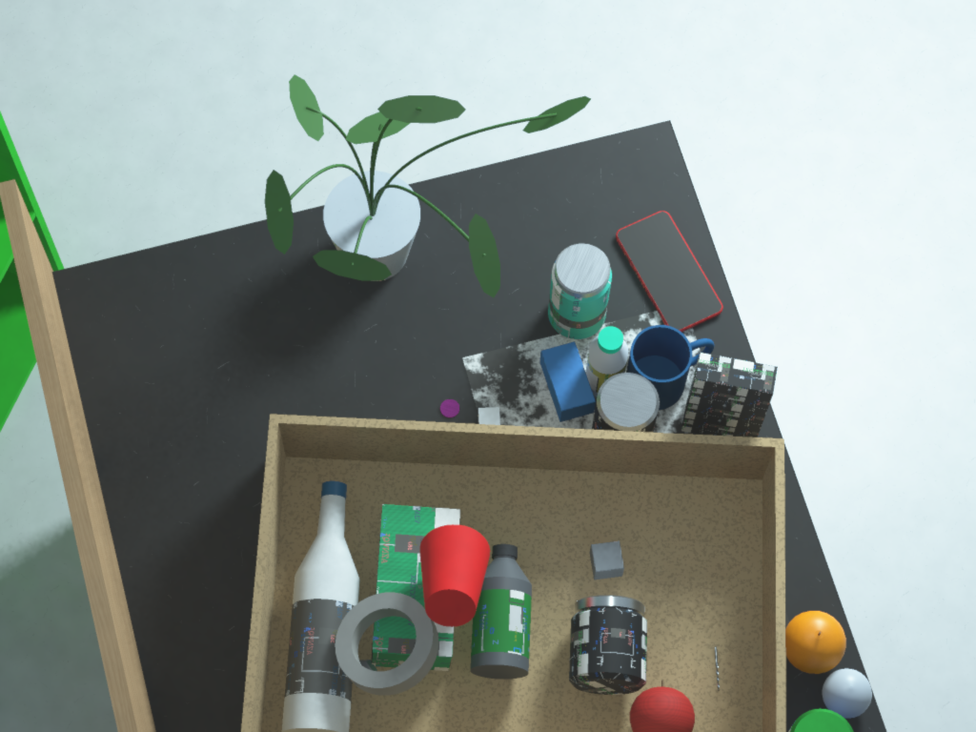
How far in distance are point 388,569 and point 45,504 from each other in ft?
3.819

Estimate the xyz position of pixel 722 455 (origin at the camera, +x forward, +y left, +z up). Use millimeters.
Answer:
(2536, -277, -105)

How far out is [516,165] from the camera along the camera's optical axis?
109.12 inches

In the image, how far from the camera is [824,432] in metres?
3.550

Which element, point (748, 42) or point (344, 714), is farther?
point (748, 42)

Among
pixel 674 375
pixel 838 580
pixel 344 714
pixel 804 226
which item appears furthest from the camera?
pixel 804 226

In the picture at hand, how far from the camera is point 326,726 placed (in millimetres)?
2417

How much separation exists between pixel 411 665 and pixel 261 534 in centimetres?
23.1

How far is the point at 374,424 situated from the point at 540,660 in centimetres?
33.9

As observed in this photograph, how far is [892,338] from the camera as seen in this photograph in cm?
361.4

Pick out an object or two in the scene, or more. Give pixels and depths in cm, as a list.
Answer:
- cube (606, 560): 253.4 cm
- mug (665, 360): 266.6 cm

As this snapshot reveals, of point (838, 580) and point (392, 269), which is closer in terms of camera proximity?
point (392, 269)

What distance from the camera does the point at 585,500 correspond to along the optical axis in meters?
2.598

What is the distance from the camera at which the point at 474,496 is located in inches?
102.31

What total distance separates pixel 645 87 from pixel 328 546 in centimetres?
153.4

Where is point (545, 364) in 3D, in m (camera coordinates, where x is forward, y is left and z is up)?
(2.624, -0.070, 0.002)

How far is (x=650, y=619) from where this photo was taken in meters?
2.544

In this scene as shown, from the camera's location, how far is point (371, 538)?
101.47 inches
